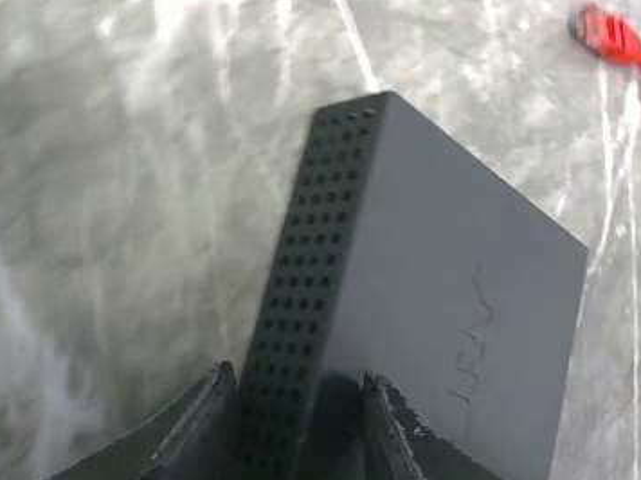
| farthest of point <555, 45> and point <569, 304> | point <555, 45> |
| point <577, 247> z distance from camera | 202 mm |
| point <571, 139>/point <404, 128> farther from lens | point <571, 139> |
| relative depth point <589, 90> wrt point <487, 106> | 48 mm |
